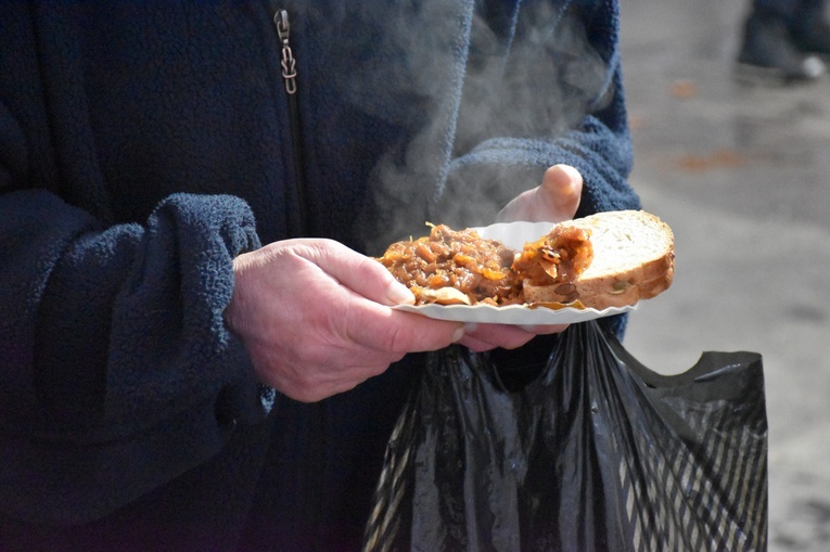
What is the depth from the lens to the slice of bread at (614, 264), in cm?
164.9
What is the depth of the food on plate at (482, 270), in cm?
162.3
